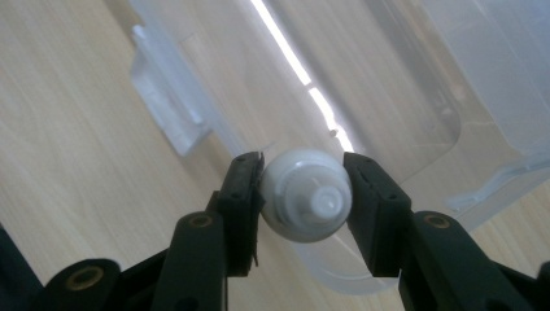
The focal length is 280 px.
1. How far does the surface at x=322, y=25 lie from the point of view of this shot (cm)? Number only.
25.1
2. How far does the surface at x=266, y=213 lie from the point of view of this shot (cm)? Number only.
8.6
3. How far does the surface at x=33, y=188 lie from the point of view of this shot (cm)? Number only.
24.4
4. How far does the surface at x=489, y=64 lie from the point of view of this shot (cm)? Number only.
25.8
